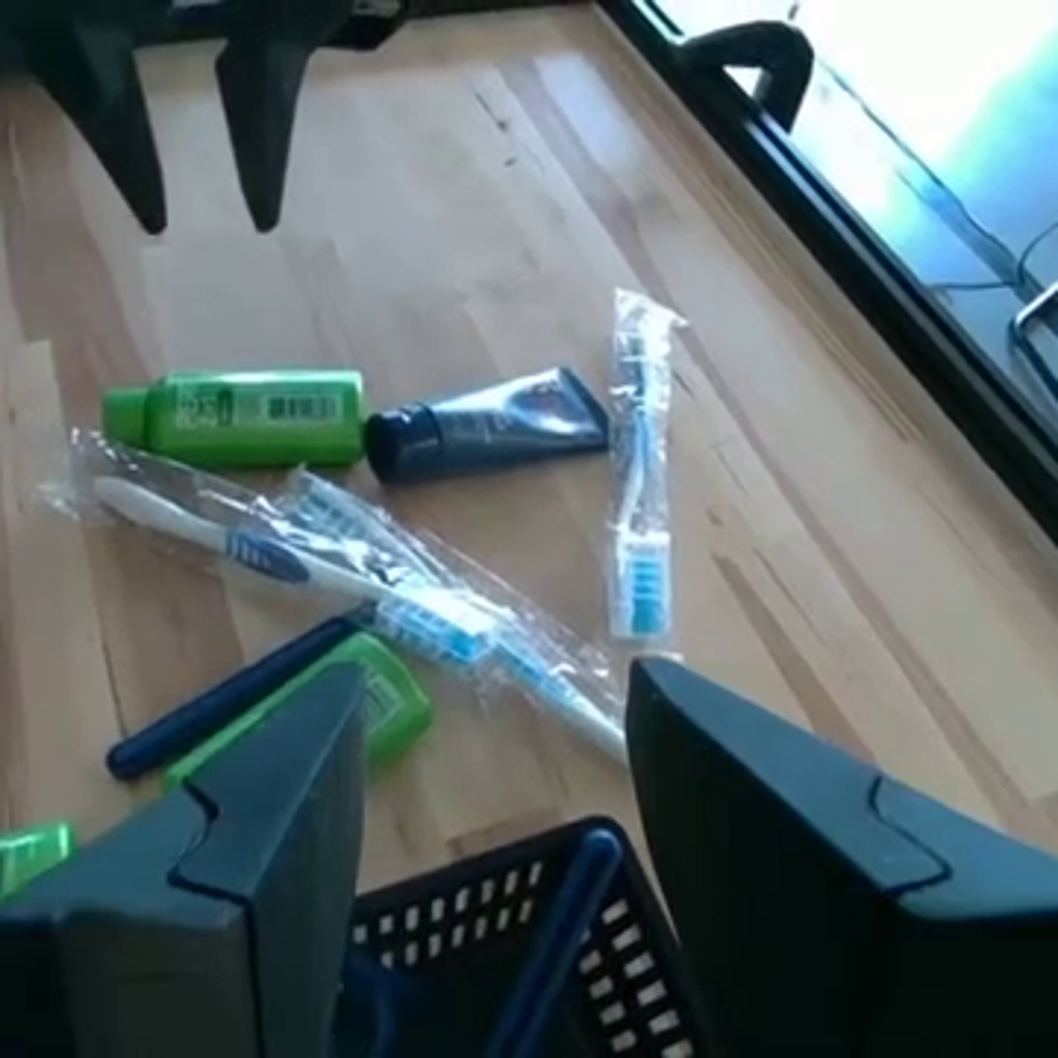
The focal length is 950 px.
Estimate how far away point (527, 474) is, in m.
0.374
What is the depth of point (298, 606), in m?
0.331
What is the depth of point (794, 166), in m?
0.489
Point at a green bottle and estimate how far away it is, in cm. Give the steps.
Pixel: (216, 415)
Edge pixels: (104, 418), (360, 418)
Size in pixels = 360 - 104 = 256 px
Real size ≈ 9.5 cm
Distance from the camera = focal length * real size / size in pixels = 950 * 9.5 / 256 = 35.3 cm
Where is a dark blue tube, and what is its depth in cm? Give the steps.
Pixel: (183, 730)
Edge pixels: (112, 771), (357, 625)
Size in pixels = sqrt((357 - 112)^2 + (771 - 625)^2) = 285 px
Real size ≈ 8.8 cm
Distance from the camera = focal length * real size / size in pixels = 950 * 8.8 / 285 = 29.3 cm
